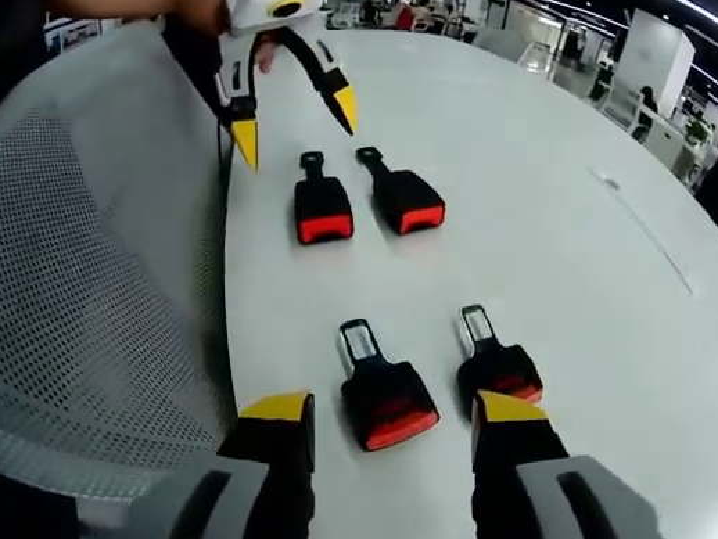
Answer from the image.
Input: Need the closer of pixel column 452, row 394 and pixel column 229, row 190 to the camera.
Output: pixel column 452, row 394
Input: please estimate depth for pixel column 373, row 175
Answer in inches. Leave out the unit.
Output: 12.6
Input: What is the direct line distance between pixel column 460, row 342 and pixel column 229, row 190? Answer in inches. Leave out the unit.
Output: 11.5
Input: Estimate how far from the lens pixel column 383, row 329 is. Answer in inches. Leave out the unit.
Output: 8.4
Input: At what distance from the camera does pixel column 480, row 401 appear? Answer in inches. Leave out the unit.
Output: 3.4
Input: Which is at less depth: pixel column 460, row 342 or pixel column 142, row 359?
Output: pixel column 142, row 359
